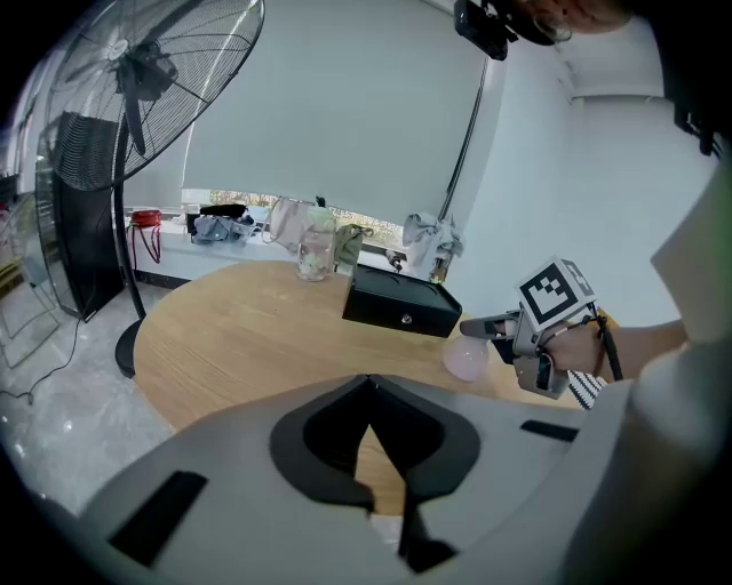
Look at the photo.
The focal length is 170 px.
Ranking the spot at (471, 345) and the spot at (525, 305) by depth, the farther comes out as the spot at (471, 345).
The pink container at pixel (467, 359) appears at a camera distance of 0.252 metres.
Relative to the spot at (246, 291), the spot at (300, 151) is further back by 0.459 metres.
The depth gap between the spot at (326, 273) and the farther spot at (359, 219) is 0.618 metres.
